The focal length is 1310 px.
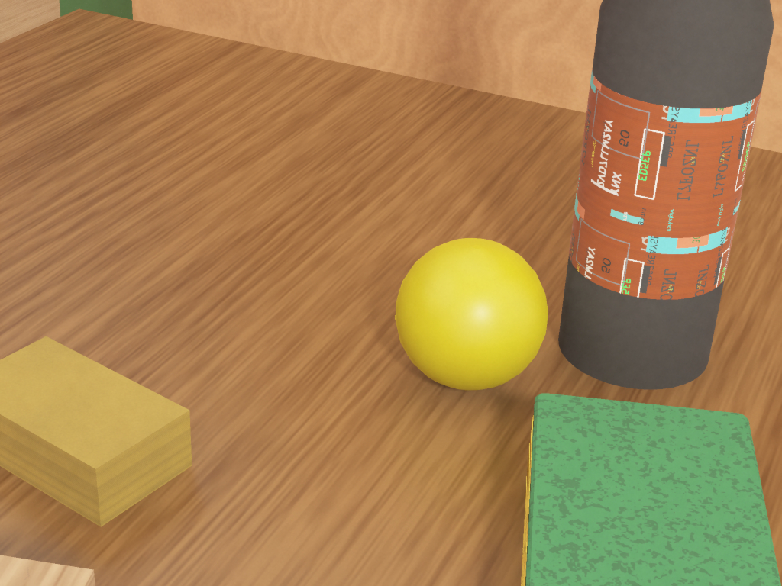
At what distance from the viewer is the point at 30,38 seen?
809mm

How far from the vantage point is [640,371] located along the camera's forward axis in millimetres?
496

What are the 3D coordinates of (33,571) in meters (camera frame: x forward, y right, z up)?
(0.337, -0.092, -0.072)

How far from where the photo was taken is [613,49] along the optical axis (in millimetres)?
449

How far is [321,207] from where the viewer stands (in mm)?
623

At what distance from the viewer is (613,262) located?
479 mm

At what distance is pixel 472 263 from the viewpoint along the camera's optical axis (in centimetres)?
46.6

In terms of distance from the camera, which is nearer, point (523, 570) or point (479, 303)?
point (523, 570)

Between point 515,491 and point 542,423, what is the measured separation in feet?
0.100

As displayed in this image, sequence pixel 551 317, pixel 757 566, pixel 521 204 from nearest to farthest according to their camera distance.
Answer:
pixel 757 566 < pixel 551 317 < pixel 521 204

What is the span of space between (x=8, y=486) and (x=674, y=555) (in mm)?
217

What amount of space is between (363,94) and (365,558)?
395 mm

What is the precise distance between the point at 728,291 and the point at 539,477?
204 millimetres

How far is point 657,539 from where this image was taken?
0.379 metres

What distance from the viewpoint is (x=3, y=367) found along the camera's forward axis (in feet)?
1.487

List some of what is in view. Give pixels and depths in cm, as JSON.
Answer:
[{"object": "block", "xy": [87, 431], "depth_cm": 42.3}]

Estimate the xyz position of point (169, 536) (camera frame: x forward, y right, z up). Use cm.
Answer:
(41.6, -7.1, -7.8)

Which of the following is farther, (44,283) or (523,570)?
(44,283)
